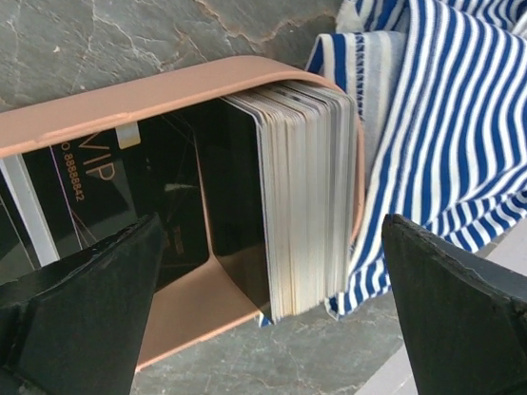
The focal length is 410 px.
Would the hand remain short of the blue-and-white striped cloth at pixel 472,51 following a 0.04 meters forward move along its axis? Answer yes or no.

yes

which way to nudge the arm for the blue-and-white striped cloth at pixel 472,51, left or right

right

